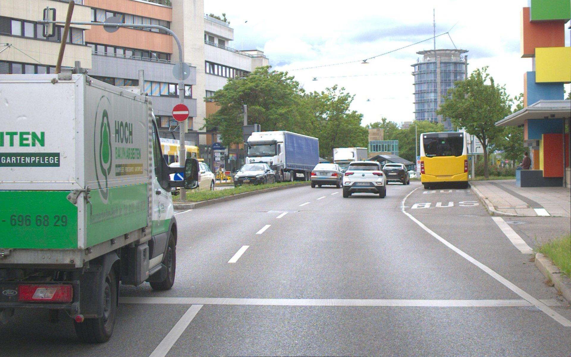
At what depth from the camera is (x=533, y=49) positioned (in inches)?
1888

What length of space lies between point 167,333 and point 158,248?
157 cm

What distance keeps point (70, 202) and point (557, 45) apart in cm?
4366

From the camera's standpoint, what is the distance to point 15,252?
6.29 m

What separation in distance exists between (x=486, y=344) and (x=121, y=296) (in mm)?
3219

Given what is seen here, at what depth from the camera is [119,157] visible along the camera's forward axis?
8.12 m

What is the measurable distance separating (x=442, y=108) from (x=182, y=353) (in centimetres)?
6664

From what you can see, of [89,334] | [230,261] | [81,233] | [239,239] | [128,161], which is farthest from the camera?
[239,239]

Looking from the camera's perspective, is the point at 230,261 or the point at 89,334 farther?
the point at 230,261

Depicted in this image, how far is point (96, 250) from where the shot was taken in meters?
7.17

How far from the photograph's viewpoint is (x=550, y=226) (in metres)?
23.0

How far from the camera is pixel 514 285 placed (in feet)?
40.6

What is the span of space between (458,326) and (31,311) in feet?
14.2

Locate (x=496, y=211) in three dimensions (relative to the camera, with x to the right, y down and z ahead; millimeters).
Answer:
(5955, 1024, 28561)

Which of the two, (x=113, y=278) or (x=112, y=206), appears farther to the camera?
(x=113, y=278)

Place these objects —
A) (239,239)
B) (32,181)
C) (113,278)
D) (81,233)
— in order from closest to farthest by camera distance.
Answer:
1. (32,181)
2. (81,233)
3. (113,278)
4. (239,239)

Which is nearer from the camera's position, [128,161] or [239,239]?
[128,161]

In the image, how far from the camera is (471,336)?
29.1 ft

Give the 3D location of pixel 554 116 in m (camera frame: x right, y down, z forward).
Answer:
(12.74, -2.74, 47.97)

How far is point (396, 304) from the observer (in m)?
10.8

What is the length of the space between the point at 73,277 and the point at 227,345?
1.81 metres

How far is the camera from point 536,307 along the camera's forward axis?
34.8ft

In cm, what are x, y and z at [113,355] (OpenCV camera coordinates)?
(-133, 141, 798)
